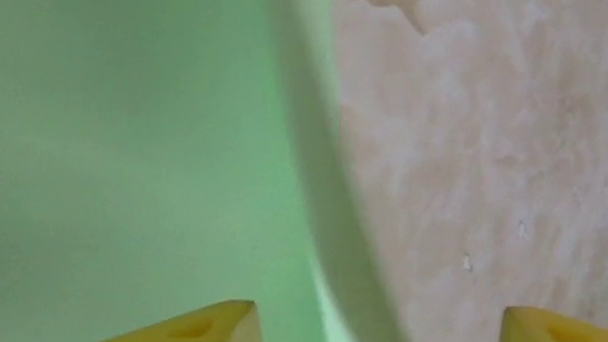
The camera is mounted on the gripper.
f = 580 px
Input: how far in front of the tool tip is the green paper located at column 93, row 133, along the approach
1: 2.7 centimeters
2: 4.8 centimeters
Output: 1
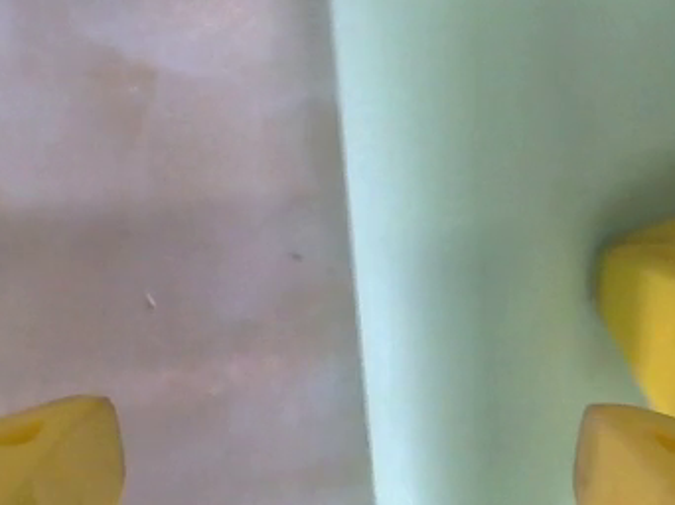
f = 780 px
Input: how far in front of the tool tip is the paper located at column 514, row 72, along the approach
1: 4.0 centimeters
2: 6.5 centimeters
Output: 2
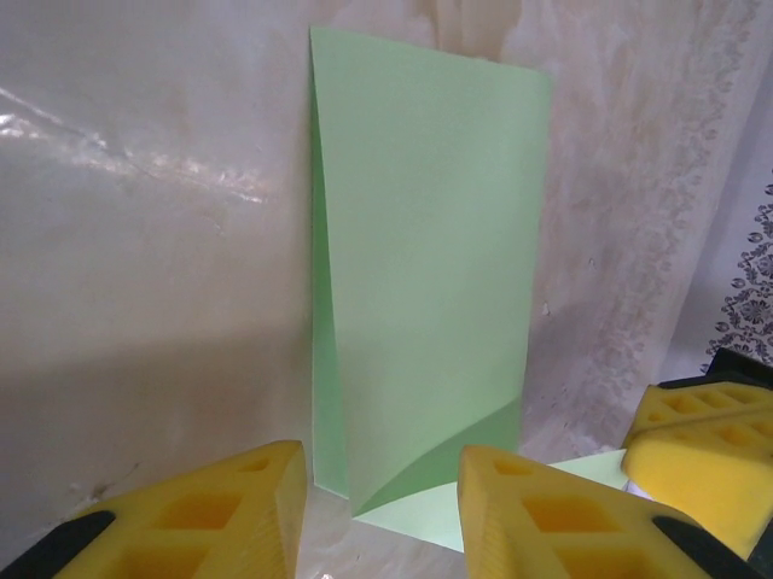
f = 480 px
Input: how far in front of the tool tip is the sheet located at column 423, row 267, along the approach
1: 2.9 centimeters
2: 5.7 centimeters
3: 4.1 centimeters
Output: 3
